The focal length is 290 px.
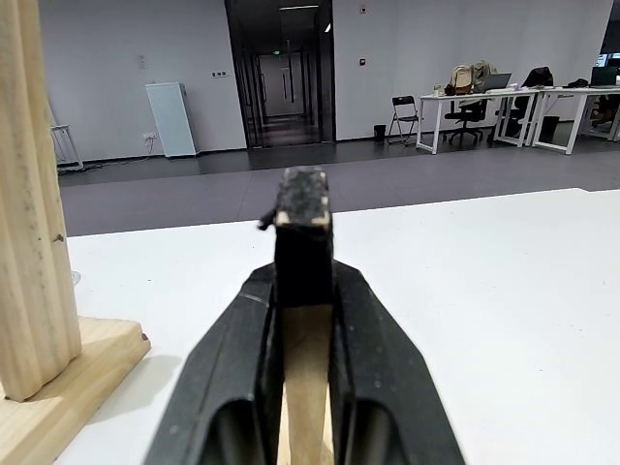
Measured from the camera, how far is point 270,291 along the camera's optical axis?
69 mm

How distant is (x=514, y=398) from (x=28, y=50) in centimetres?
31.0

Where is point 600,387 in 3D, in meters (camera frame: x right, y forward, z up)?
(0.177, 0.174, -0.084)

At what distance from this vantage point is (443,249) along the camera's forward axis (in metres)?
0.334

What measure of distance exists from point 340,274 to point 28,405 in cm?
20.3

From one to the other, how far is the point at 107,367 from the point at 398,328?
212 millimetres

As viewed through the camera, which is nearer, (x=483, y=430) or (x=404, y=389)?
(x=404, y=389)

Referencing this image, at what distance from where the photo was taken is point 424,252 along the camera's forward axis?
0.330 m

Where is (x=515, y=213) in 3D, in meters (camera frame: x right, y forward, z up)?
(0.286, 0.405, 0.050)

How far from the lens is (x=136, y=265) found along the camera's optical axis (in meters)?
0.359

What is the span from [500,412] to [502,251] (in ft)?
0.669

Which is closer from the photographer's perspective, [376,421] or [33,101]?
[376,421]

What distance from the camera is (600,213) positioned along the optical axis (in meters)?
0.389

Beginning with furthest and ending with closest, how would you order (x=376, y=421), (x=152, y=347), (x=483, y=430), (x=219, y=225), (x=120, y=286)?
(x=219, y=225), (x=120, y=286), (x=152, y=347), (x=483, y=430), (x=376, y=421)

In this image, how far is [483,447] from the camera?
0.502ft

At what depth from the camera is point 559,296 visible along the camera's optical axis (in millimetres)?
247

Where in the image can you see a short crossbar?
[302,227]

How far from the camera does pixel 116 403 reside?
0.194 meters
